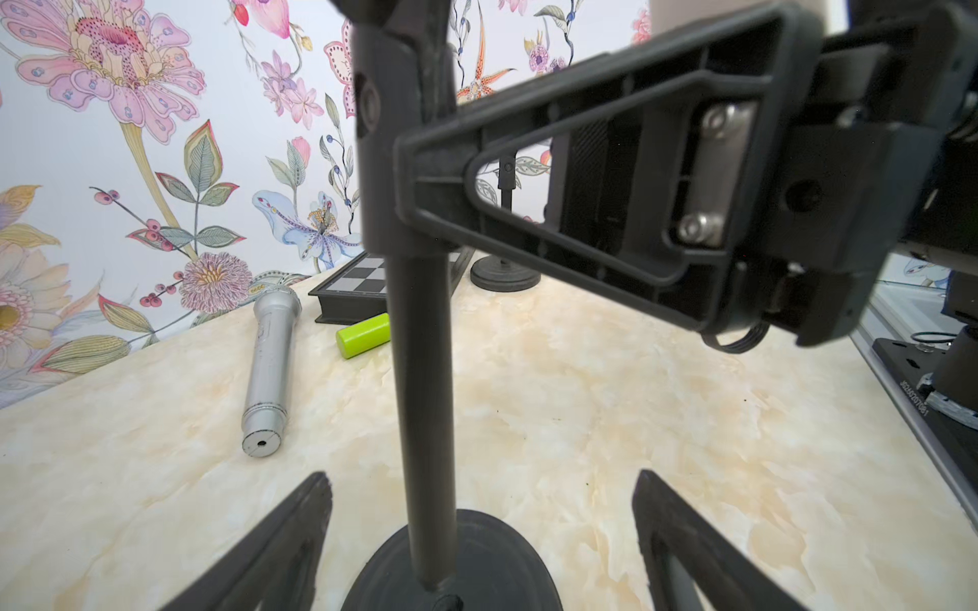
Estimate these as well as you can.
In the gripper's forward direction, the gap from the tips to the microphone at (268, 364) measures 7.6 in.
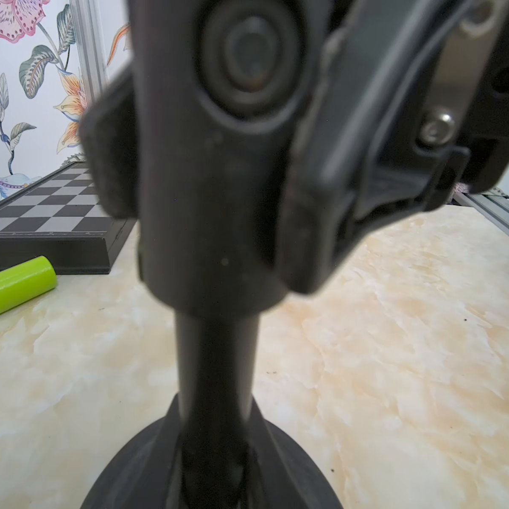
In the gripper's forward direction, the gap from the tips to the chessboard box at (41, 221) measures 8.7 in.
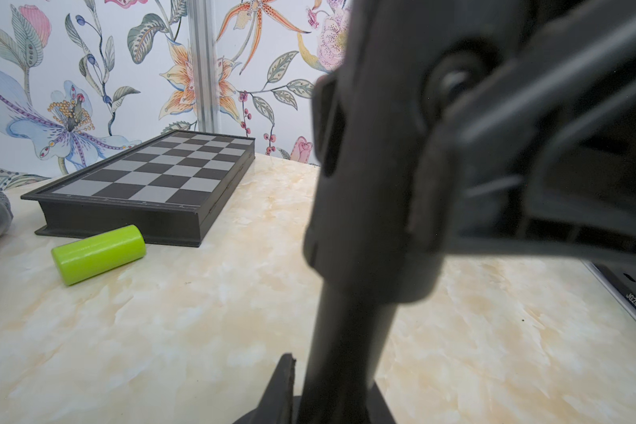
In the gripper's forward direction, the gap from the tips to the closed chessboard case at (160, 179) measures 9.5 in.
